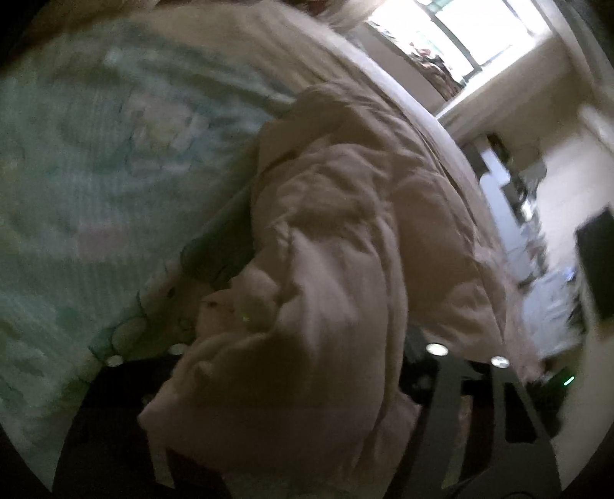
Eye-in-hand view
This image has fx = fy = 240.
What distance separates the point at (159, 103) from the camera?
Roughly 15.8 cm.

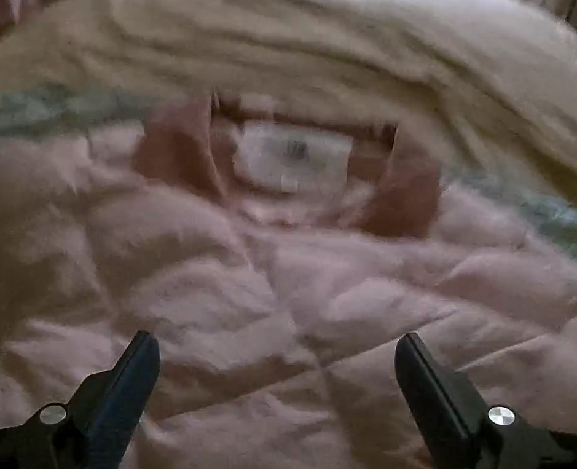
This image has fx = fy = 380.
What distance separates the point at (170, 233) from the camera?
Roughly 18.0 cm.

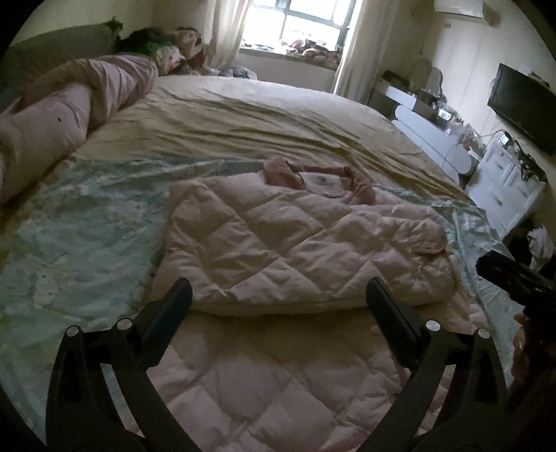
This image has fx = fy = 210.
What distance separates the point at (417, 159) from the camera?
Roughly 76.3 cm.

